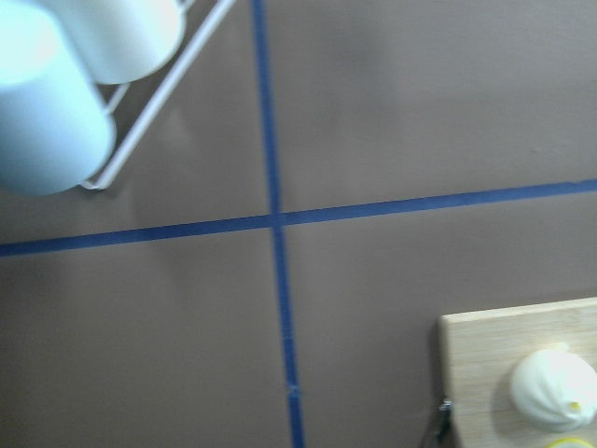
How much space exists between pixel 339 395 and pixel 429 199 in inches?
6.69

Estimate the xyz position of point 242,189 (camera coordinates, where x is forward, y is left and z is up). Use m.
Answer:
(0.339, 0.044, 0.029)

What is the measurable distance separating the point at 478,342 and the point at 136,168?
293mm

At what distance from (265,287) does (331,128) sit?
0.441 feet

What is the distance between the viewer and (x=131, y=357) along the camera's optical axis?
0.341 meters

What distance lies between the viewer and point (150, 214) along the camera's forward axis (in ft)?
1.113

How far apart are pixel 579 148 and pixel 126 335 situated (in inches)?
15.18

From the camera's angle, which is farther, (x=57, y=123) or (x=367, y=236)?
(x=367, y=236)

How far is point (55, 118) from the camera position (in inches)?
8.59

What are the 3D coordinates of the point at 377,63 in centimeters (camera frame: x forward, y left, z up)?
(33.8, -6.1, 12.7)

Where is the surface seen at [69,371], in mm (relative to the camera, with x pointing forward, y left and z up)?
(341, 181, -115)

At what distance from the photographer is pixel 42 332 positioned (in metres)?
0.340

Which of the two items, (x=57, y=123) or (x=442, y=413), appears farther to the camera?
(x=442, y=413)

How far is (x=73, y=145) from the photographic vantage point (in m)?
0.232

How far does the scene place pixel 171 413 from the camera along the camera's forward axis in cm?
34.2

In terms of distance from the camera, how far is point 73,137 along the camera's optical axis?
0.230m

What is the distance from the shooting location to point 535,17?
1.110 ft

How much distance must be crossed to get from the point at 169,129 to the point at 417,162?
19.5 centimetres

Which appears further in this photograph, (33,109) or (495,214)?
(495,214)

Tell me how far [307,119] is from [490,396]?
9.95 inches

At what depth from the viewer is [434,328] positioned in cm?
34.2
